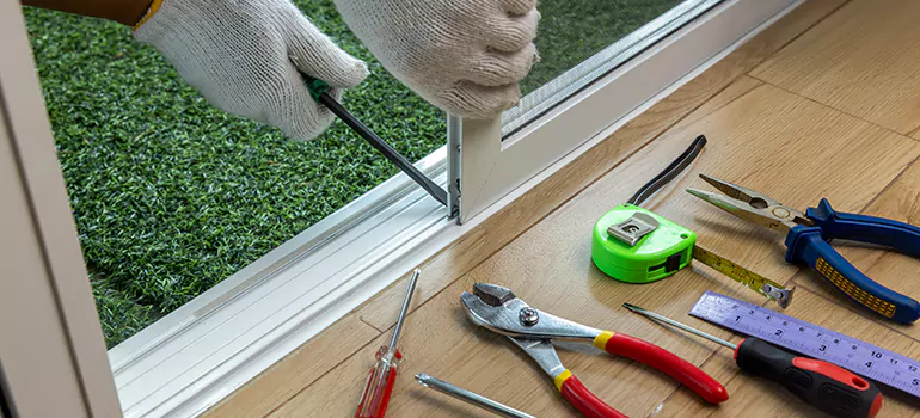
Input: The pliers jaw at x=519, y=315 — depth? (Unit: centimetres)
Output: Close to 79.9 centimetres.
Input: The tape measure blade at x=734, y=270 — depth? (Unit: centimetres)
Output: Close to 82.6 centimetres.
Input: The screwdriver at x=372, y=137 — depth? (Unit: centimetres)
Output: Close to 84.2 centimetres.
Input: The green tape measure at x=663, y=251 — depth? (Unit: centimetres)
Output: Close to 83.2 centimetres.
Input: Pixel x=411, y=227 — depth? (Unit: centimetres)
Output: Close to 89.2 centimetres.
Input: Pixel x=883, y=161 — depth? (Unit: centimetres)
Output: Close to 94.4 centimetres.
